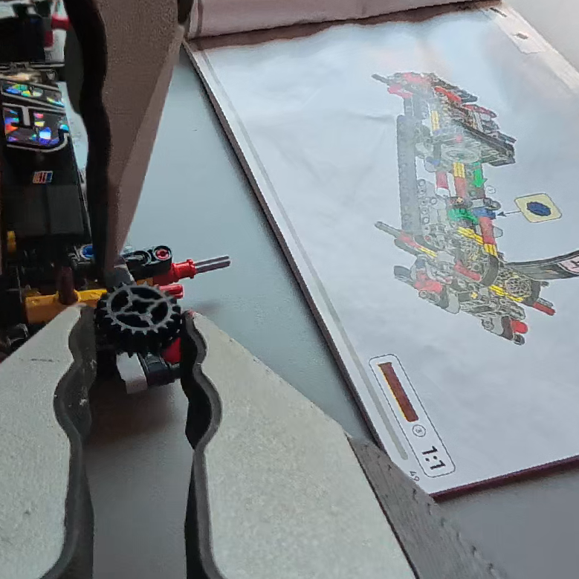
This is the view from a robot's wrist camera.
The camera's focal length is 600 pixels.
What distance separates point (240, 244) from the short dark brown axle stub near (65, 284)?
About 4.2 in

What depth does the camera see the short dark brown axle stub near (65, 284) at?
About 6.3 in

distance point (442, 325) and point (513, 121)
About 5.3 in

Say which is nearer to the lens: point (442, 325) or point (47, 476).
Point (47, 476)

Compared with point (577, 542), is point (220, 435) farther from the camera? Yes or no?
No

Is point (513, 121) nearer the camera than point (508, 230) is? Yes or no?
No

